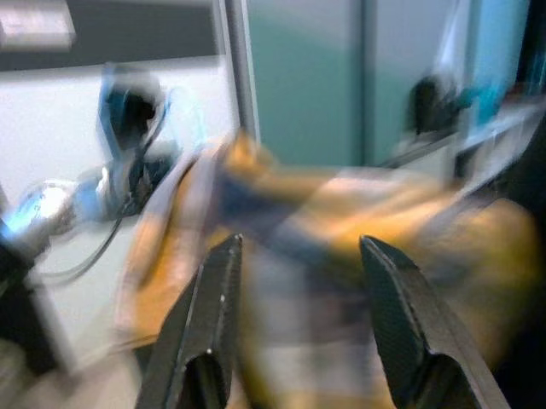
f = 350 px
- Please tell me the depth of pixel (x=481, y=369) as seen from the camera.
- 6.6 cm
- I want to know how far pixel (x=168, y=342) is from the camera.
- 7.2 cm
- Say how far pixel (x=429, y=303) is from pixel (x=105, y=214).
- 33.3 cm
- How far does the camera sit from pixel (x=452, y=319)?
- 7.5 cm
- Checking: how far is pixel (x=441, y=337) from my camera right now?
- 6.9 cm
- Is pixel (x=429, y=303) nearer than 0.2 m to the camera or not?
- Yes
